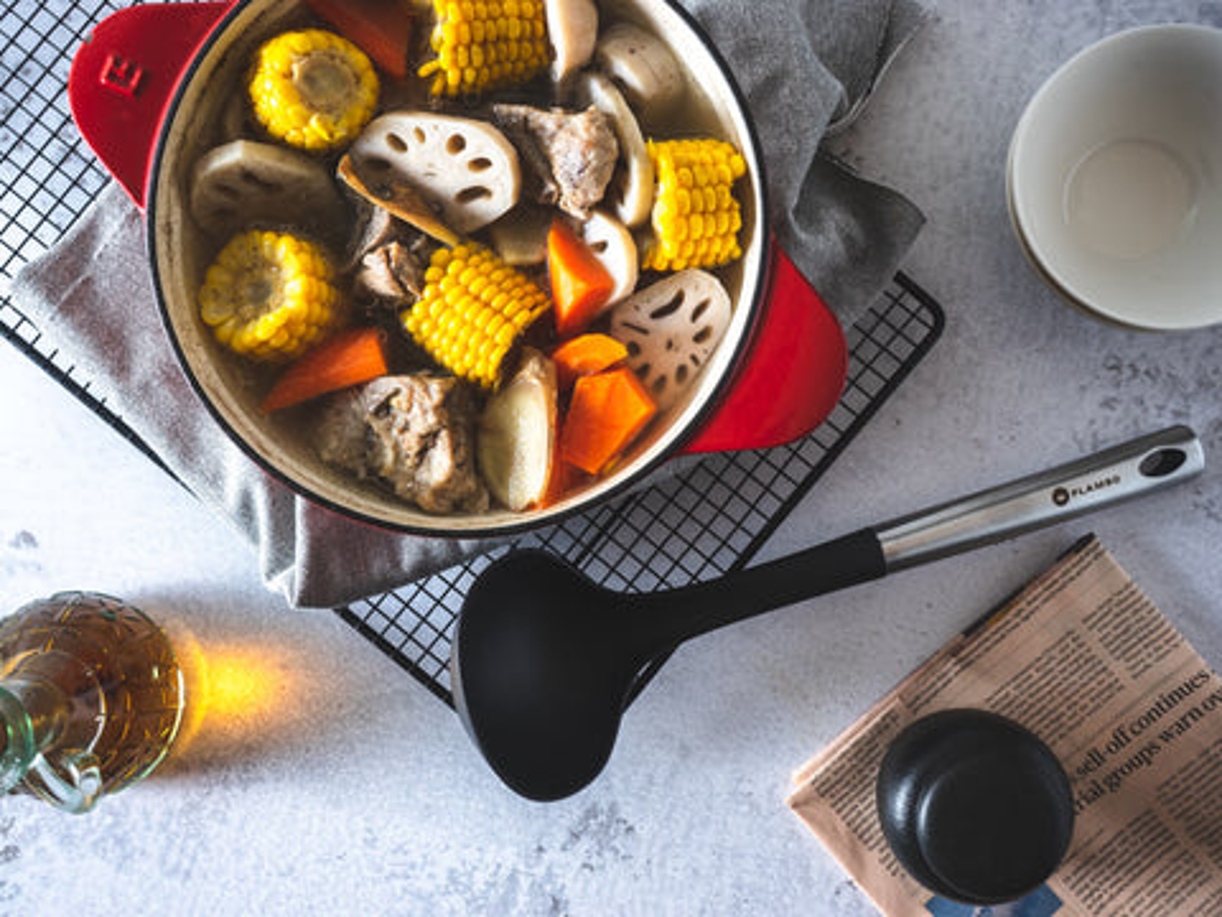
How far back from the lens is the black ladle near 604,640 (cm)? 75.0 cm.
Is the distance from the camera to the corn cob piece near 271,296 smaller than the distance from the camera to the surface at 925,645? Yes.
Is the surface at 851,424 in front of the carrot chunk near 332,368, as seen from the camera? No.
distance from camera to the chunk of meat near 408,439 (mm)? 661 mm.
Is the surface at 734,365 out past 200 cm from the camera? No.
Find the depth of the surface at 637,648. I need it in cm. 74.9 cm.
